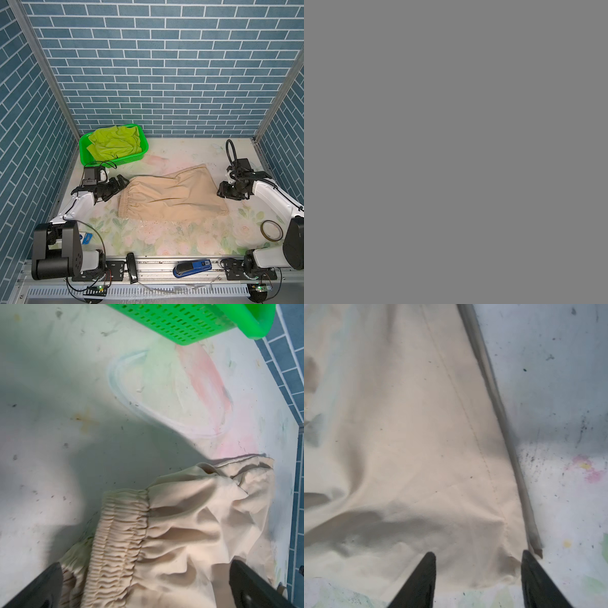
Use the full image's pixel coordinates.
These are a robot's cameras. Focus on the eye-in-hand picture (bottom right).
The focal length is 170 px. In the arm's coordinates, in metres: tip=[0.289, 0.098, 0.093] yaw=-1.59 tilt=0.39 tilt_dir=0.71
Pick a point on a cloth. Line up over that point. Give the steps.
Cloth: at (385, 447)
Going straight down, the gripper lands at: (494, 501)
Error right in the image ~ -0.116 m
Error up in the image ~ 0.047 m
Image right, in the arm's axes = (cos(yaw), sin(yaw)) = (cos(-1.59), sin(-1.59)) = (-0.019, -1.000)
Image up, in the arm's axes = (-sin(yaw), cos(yaw)) = (1.000, -0.019)
Move = error right * image right + error up * image up = -0.116 * (-0.019, -1.000) + 0.047 * (1.000, -0.019) = (0.049, 0.115) m
Goal = tip + move = (0.289, 0.098) + (0.049, 0.115) = (0.338, 0.213) m
Length of the move = sqrt(0.049**2 + 0.115**2) = 0.125 m
Lined up to begin with (within 0.02 m)? 0.125 >= 0.02, so no
